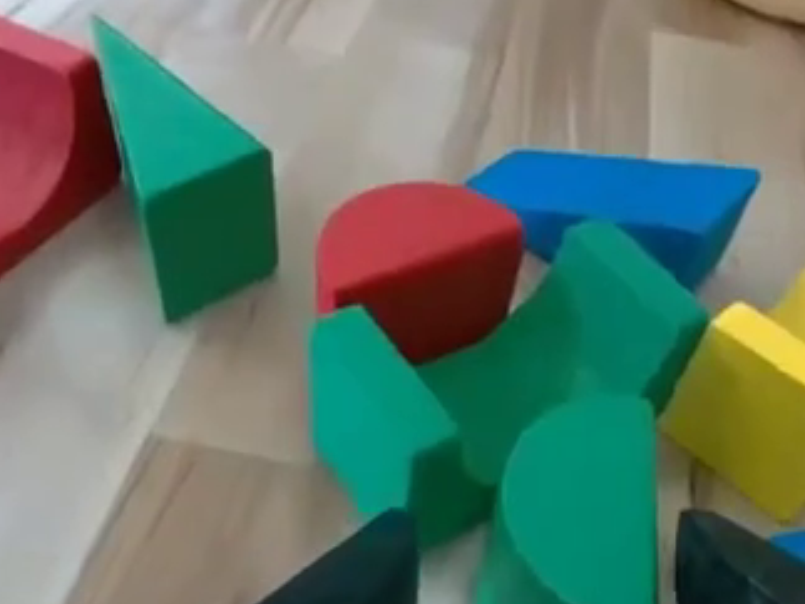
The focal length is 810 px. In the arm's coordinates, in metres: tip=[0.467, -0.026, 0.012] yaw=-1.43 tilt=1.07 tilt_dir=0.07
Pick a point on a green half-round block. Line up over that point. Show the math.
Green half-round block: at (570, 553)
Where the gripper would land: (556, 550)
Offset right in the image: about -0.001 m
Offset up in the image: about -0.005 m
Image right, in the arm's axes = (cos(yaw), sin(yaw)) = (cos(-1.43), sin(-1.43)) = (0.140, -0.990)
Image up, in the arm's axes = (-sin(yaw), cos(yaw)) = (0.990, 0.140)
Move = offset right * image right + offset up * image up = -0.001 * (0.140, -0.990) + (-0.005) * (0.990, 0.140) = (-0.005, 0.000) m
Goal = tip + move = (0.467, -0.026) + (-0.005, 0.000) = (0.462, -0.026) m
Length of the move = sqrt((-0.005)^2 + 0.000^2) = 0.005 m
Lined up before moving (within 0.02 m)? 0.005 < 0.02, so yes
